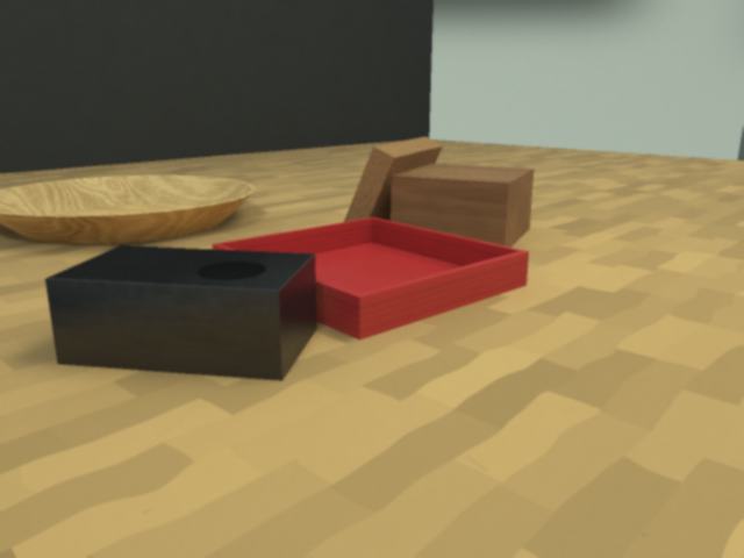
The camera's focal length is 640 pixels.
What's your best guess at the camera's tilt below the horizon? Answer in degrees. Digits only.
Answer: 17
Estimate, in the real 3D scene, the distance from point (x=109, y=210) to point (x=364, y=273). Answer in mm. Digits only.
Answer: 324
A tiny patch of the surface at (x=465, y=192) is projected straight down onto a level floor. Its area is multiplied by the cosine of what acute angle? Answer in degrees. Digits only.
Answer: 90
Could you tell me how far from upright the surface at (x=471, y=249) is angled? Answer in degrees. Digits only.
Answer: 0
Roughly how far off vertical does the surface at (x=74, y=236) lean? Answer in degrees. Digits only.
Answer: 50
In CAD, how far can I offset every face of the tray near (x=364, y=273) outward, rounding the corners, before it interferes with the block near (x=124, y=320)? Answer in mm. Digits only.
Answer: 6
